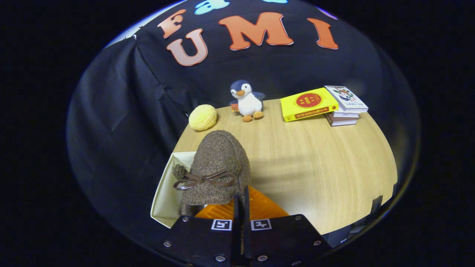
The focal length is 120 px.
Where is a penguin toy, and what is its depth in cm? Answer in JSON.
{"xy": [245, 100], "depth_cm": 56.2}
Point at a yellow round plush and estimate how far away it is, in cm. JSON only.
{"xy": [202, 117], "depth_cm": 60.2}
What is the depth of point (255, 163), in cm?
43.7
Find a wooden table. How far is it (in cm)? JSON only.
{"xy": [315, 167], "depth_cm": 34.9}
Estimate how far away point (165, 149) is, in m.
0.95
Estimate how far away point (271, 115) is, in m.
0.59
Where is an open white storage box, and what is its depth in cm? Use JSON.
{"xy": [165, 193], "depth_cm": 28.5}
